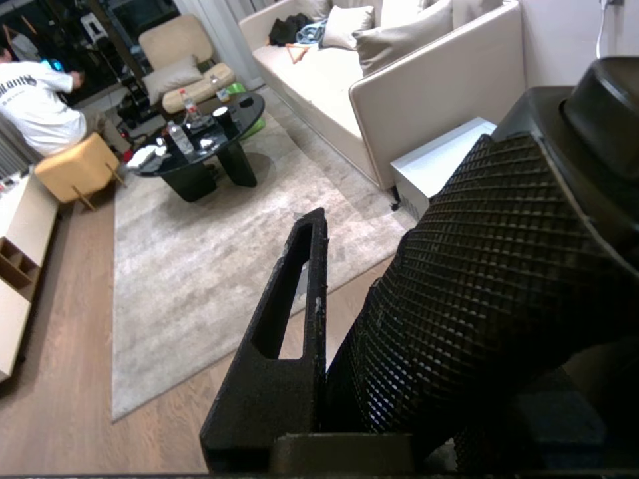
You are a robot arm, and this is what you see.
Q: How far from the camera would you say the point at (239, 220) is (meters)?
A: 2.702
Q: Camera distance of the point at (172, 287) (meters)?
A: 2.475
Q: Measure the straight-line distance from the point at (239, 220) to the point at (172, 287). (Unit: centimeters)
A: 56.7
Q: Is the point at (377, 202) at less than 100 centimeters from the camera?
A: no
